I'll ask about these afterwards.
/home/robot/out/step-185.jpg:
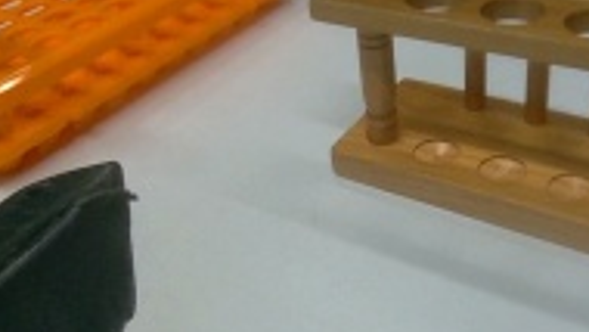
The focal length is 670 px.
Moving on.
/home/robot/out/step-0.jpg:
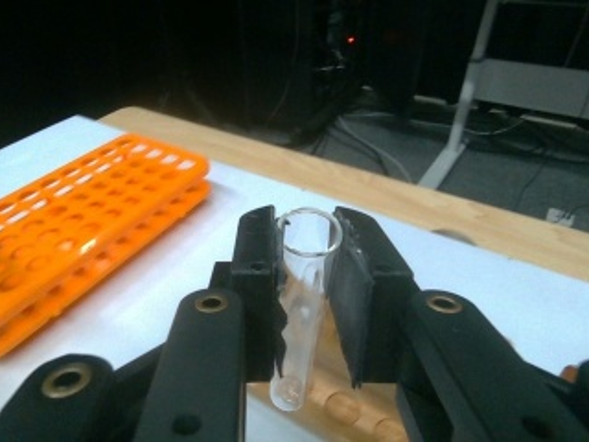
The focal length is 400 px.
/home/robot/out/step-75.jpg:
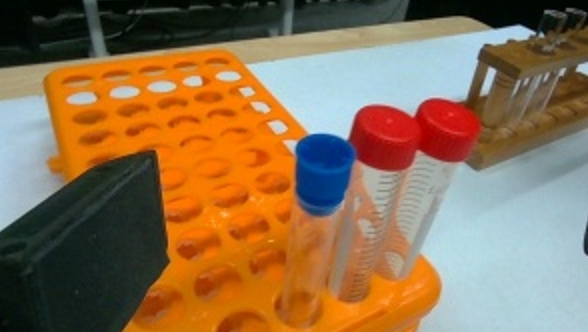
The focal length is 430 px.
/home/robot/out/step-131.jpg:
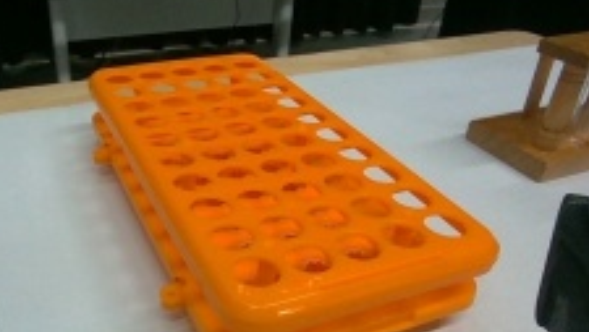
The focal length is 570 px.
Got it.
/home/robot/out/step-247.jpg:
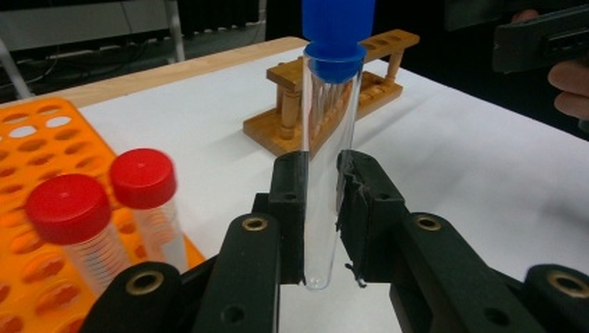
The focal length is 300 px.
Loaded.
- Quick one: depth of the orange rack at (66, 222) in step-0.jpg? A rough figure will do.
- 312 mm.
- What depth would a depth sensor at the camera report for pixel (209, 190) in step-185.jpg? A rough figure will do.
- 311 mm.
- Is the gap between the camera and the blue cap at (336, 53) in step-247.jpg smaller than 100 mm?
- Yes.
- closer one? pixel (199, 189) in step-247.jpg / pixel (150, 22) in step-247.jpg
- Pixel (199, 189) in step-247.jpg.
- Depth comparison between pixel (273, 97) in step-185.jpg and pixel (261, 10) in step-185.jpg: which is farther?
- Pixel (261, 10) in step-185.jpg.
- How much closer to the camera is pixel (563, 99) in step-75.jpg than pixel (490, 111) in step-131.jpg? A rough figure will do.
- 103 mm.
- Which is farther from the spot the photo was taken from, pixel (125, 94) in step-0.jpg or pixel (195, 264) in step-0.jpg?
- Pixel (125, 94) in step-0.jpg.
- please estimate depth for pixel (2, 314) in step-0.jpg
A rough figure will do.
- 242 mm.
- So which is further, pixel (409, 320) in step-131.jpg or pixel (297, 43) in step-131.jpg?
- Pixel (297, 43) in step-131.jpg.
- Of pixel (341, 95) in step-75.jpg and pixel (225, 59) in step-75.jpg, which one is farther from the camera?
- Pixel (341, 95) in step-75.jpg.
